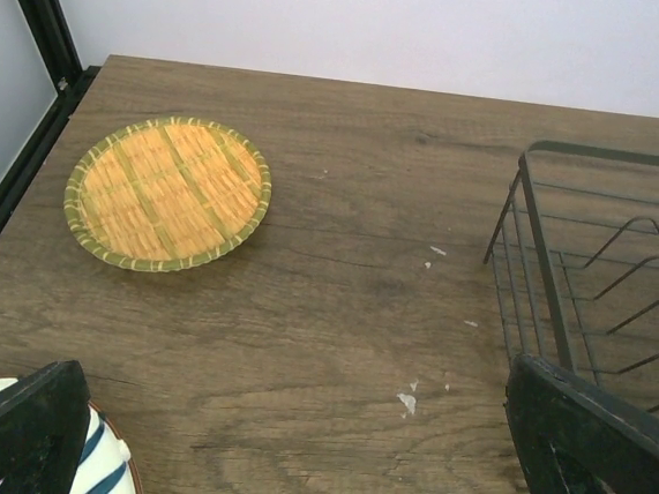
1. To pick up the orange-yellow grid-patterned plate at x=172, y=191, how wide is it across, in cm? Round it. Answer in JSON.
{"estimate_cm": 18}
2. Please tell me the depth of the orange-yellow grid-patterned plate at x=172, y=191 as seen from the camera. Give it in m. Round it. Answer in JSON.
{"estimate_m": 0.42}
